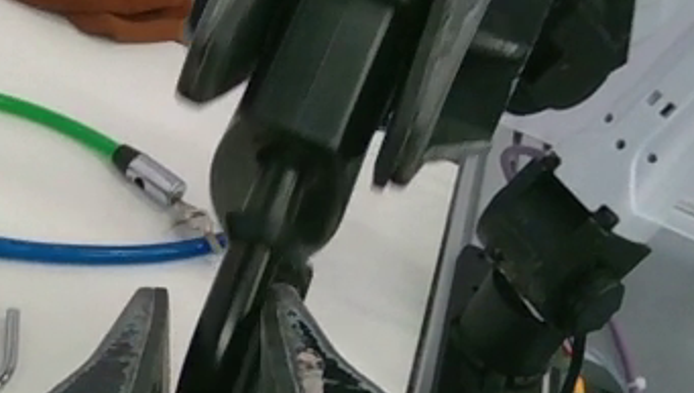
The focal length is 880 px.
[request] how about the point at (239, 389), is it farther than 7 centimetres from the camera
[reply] Yes.
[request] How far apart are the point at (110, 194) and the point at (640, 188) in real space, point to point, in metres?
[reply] Best guess: 0.338 metres.
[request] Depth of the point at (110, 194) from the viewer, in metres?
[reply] Close to 0.602 metres.
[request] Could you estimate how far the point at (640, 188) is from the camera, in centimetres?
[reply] 49.6 centimetres or so.
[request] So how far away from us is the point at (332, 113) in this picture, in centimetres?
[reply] I'd estimate 14.8 centimetres.
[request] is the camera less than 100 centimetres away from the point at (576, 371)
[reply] Yes.
